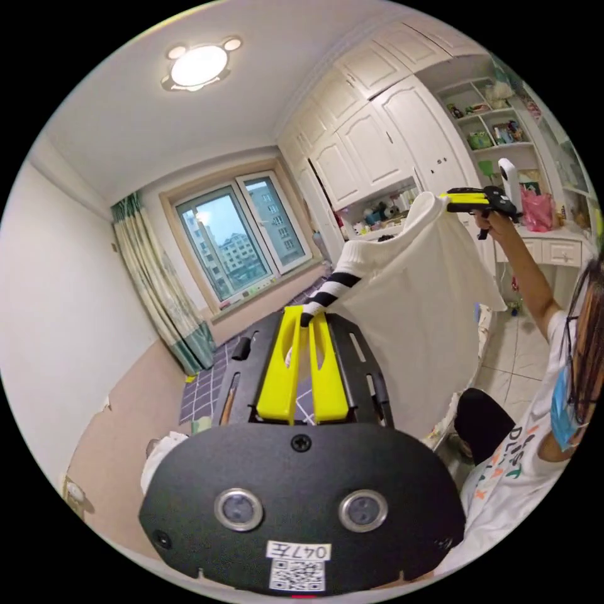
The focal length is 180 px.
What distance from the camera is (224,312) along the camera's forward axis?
1769 mm

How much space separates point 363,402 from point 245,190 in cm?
237.6

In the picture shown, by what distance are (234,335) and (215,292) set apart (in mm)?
537

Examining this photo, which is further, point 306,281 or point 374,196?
point 306,281

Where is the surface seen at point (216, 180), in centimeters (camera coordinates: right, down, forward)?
(-98.3, -141.1, 153.8)

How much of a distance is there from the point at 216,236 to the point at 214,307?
80.8 centimetres

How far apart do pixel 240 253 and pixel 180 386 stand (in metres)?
1.55

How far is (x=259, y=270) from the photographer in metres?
2.10

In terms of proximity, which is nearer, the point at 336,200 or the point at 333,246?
the point at 336,200

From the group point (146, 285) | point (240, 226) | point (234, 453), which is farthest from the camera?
point (240, 226)

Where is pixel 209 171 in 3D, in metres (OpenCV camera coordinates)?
(-1.018, -1.449, 1.408)

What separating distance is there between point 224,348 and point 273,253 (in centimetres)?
124.5

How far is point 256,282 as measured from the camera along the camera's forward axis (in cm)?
208.1

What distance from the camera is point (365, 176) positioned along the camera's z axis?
1.16 meters

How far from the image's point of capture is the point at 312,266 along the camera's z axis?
2.21 m

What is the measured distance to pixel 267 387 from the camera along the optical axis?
6.9 cm

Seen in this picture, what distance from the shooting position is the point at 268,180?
6.337 ft

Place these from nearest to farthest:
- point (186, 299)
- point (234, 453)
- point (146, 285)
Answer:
1. point (234, 453)
2. point (146, 285)
3. point (186, 299)

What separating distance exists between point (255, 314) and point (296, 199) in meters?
1.48

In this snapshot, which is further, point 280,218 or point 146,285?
point 280,218

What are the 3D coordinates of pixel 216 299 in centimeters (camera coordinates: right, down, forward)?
(-95.3, -8.3, 178.6)

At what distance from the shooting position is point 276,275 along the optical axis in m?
2.14

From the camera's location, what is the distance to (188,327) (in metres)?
1.46
